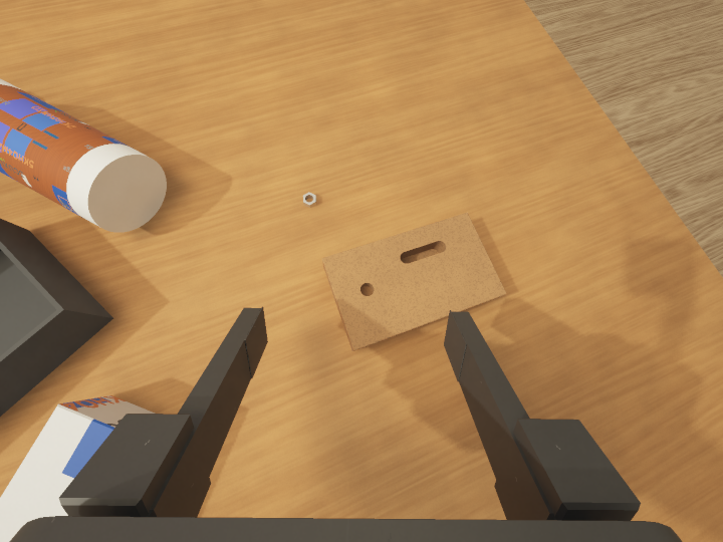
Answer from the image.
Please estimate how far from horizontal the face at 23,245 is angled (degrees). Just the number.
90
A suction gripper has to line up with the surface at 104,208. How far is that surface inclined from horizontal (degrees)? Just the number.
90
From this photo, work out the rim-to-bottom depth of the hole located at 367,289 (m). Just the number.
0.009
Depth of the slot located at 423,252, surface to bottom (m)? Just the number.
0.017
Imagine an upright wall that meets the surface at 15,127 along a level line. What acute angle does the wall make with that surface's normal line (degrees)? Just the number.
3
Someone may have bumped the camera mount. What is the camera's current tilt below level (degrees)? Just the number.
74
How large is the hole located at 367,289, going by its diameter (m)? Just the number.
0.009
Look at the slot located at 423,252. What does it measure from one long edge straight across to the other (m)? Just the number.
0.009
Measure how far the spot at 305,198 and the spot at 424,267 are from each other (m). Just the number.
0.105
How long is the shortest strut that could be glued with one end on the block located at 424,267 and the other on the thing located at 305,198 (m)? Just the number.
0.049
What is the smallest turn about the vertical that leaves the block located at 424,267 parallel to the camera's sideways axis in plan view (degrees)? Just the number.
20
